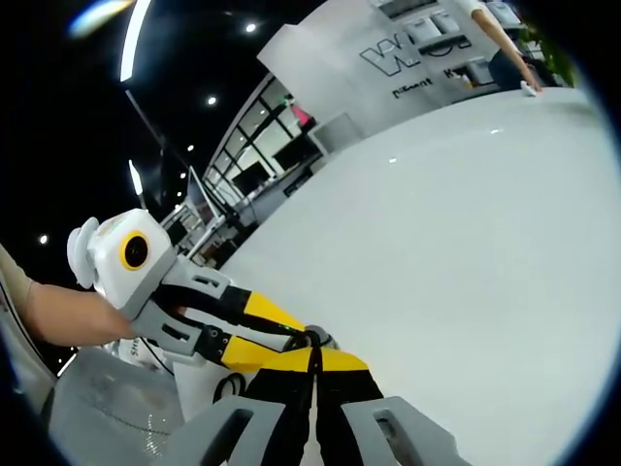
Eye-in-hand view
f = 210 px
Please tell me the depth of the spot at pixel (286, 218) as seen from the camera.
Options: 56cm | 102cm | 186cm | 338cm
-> 56cm
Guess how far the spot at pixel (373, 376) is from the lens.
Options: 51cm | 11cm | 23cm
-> 11cm
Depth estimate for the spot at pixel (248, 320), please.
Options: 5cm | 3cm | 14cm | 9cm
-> 14cm
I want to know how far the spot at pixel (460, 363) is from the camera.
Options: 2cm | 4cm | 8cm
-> 8cm
